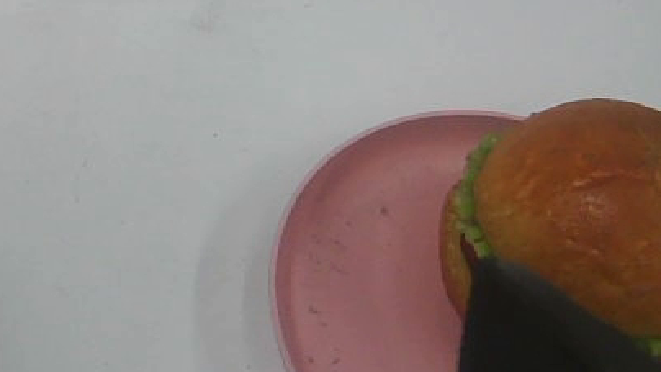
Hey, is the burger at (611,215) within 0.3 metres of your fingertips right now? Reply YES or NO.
YES
